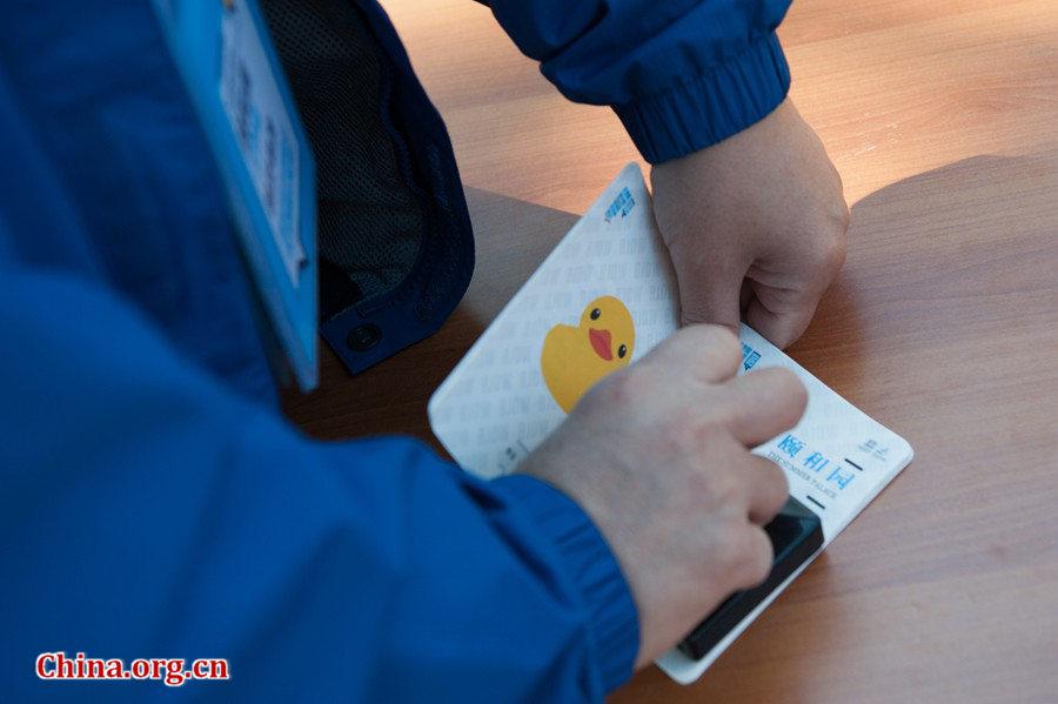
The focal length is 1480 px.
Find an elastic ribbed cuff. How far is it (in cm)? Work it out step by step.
Pixel: (587, 574)
Endpoints: (528, 475), (631, 670)
Span in pixels = sqrt((631 - 528)^2 + (670 - 475)^2) = 221 px
True span ≈ 9.0 cm
Distance = focal length * true span / span in pixels = 1480 * 9.0 / 221 = 60.3 cm
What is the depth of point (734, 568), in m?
0.628
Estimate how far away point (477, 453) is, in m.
0.679
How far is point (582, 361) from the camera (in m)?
0.721
